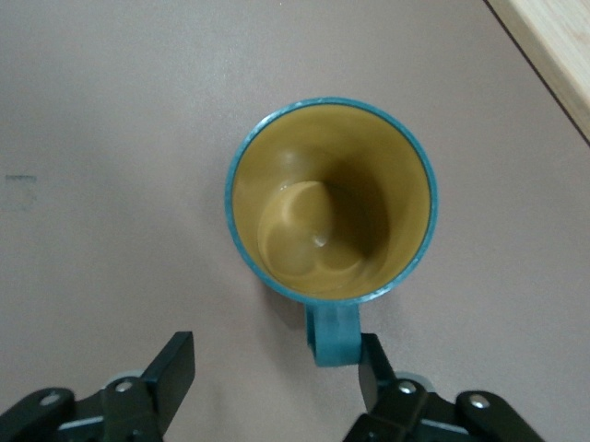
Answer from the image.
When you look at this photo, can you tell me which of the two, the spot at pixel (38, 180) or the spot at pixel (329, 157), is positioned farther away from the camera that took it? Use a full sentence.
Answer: Given the spot at pixel (38, 180) and the spot at pixel (329, 157), the farther one from the lens is the spot at pixel (38, 180).
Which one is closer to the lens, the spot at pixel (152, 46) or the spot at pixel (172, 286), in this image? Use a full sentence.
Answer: When the spot at pixel (152, 46) and the spot at pixel (172, 286) are compared by distance to the camera, the closer is the spot at pixel (172, 286).
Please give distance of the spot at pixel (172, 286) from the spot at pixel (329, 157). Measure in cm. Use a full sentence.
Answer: A string stretched from the spot at pixel (172, 286) to the spot at pixel (329, 157) would measure 12.3 centimetres.
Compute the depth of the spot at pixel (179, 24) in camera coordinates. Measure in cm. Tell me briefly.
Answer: The spot at pixel (179, 24) sits 25.9 centimetres from the camera.
